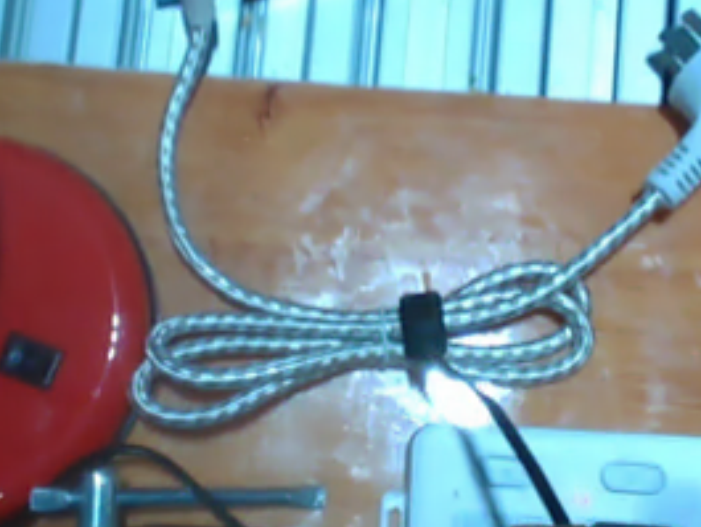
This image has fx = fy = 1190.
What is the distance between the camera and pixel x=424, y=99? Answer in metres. 0.452 metres.
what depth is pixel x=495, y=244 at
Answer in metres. 0.441 metres.
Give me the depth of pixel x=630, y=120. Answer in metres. 0.448 metres.
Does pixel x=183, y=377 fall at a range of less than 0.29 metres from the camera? No.
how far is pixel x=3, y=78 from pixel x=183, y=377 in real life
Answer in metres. 0.143 metres.
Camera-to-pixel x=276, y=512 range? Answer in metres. 0.424 metres.
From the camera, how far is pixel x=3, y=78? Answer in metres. 0.456 metres.
